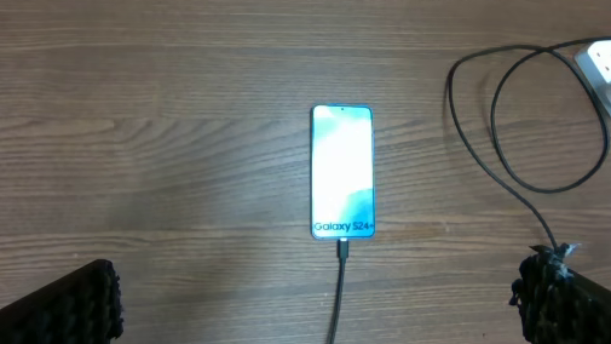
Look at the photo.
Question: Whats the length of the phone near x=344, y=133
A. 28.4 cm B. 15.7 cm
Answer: B

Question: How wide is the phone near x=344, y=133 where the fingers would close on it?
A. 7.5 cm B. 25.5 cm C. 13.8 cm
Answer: A

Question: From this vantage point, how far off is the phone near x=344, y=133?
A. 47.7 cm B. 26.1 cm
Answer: A

